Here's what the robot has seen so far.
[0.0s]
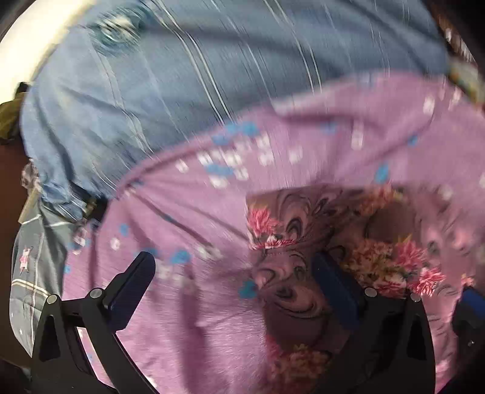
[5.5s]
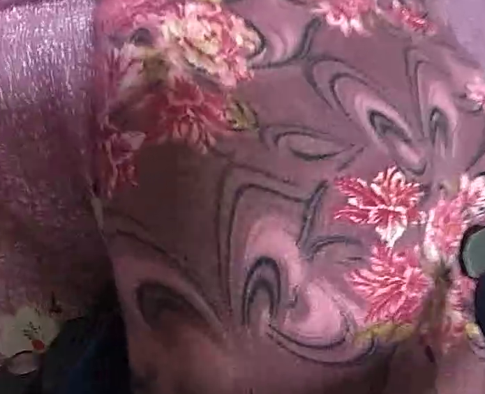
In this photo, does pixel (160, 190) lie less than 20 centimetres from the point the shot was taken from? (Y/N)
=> Y.
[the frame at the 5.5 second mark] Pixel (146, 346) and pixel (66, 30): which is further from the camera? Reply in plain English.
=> pixel (66, 30)
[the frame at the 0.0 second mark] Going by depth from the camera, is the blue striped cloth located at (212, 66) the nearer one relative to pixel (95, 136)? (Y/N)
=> Y.
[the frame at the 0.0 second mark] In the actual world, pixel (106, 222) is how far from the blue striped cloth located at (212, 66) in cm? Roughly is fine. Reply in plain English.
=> I get 33 centimetres.
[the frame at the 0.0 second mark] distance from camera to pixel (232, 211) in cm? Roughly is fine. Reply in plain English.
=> Depth: 19 centimetres.
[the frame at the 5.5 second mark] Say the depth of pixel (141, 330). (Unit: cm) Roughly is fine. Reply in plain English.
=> Pixel (141, 330) sits about 9 centimetres away.
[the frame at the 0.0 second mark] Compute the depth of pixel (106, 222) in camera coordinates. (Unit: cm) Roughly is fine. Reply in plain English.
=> Looks like 29 centimetres.
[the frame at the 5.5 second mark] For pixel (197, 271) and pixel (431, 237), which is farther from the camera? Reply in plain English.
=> Pixel (431, 237) is deeper.
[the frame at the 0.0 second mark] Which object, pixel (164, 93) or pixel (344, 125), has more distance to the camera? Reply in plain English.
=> I'd go with pixel (164, 93).
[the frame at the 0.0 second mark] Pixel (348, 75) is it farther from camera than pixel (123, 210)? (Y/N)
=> N.
